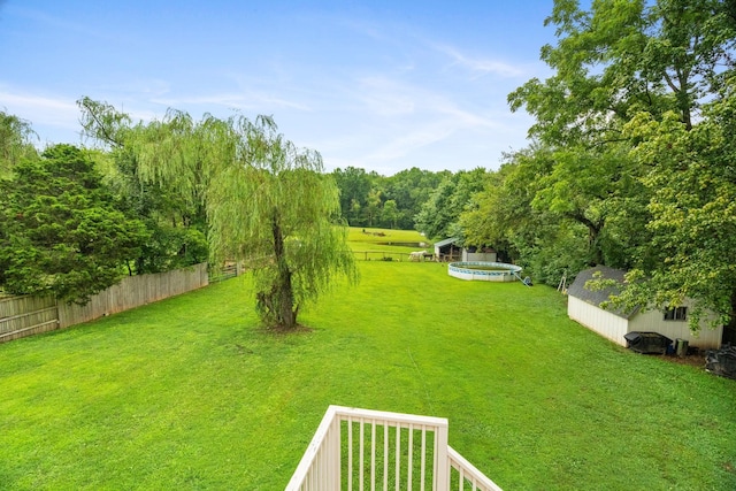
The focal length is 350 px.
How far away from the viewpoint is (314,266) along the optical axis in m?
9.66

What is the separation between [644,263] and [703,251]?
3.60 meters

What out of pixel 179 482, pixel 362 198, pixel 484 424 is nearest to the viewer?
pixel 179 482

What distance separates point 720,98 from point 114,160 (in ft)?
55.5

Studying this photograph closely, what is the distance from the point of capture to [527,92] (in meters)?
11.3

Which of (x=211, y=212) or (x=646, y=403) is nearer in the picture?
(x=646, y=403)

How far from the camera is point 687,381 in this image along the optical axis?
25.4 feet

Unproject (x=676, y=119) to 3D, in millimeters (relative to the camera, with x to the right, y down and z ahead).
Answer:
(6140, -2515, 7012)

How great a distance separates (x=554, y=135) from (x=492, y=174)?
13237mm

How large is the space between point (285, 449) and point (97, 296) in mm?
9560

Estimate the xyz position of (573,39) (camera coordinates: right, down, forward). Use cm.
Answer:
(576, -577, 989)

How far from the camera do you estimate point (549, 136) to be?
1098 cm

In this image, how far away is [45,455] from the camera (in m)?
4.69

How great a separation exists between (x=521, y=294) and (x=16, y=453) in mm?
16867

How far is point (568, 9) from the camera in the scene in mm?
10141

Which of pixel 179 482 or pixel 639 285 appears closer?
pixel 179 482

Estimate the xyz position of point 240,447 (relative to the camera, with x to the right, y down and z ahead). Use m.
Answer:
(-1.80, 2.87, 5.00)

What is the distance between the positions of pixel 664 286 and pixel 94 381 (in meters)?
11.6

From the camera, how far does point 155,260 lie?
13188mm

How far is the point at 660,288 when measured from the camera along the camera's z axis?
723 centimetres

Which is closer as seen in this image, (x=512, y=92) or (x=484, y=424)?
(x=484, y=424)

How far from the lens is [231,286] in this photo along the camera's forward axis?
55.0 feet

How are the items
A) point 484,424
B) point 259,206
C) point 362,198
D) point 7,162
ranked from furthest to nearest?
point 362,198, point 7,162, point 259,206, point 484,424
